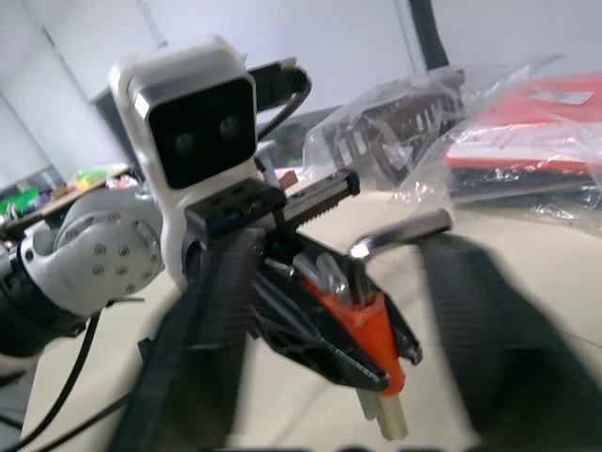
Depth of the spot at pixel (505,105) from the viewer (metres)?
Looks like 0.460m.
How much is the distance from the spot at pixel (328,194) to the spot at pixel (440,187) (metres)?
Straight line: 0.306m.
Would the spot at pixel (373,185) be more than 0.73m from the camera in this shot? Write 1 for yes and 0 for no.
0
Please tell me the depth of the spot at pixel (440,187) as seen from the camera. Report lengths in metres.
It's roughly 0.427m from the lens.
